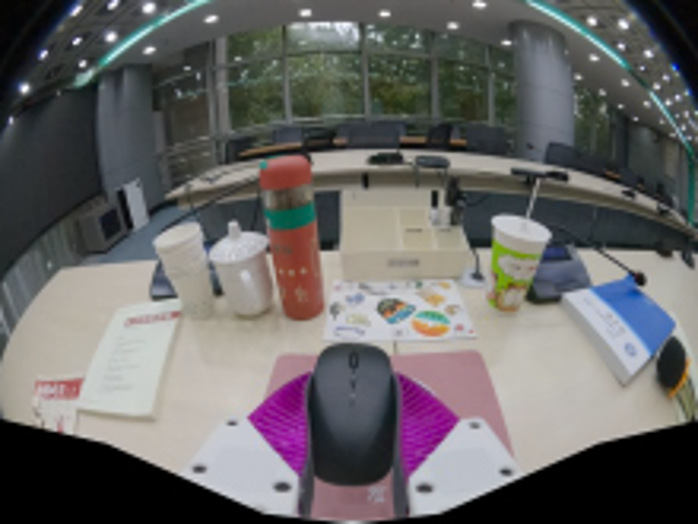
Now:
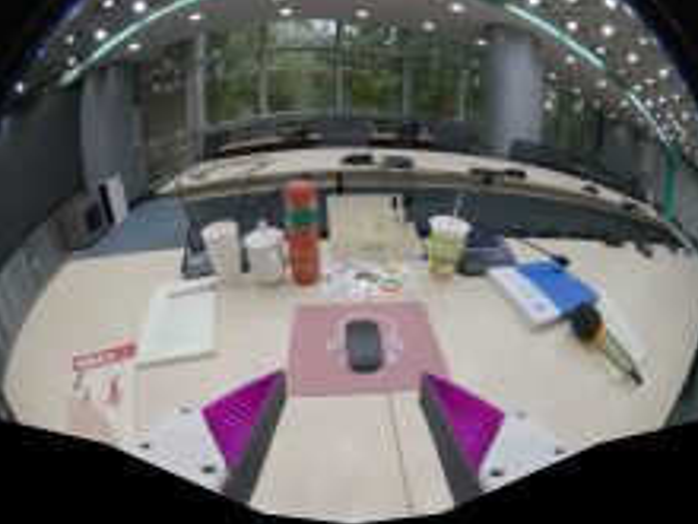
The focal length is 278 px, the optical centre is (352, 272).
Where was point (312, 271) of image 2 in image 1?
[309, 299]
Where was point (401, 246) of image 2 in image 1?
[445, 259]
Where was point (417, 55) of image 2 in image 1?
[443, 58]
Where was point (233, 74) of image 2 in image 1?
[258, 81]
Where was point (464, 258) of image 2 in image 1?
[536, 279]
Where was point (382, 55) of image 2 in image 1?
[408, 59]
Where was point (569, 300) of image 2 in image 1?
[654, 335]
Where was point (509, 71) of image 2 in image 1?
[537, 71]
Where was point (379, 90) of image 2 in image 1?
[407, 98]
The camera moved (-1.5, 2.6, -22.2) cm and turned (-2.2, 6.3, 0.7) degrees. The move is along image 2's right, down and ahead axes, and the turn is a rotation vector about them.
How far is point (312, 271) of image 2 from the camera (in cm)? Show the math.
Same point in image 1: (309, 299)
Lens distortion: small
Corrected for the turn = (309, 299) rotated by (2.2, -6.3, -0.7) degrees = (277, 289)
Shift in x = 277 - 312 = -35 px
Pixels from centre = 277 - 352 = -75 px
Depth = (focal length * move right - pixels from centre * move ahead) / shift = (278 * (-1.5) - (-75) * (-22.2)) / (-35) = (-417 - 1665) / (-35) = -2082 / (-35) = 59.5 cm
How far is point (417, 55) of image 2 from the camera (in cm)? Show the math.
Same point in image 1: (443, 58)
Lens distortion: too large to triangulate
Estimated depth: about 406.3 cm
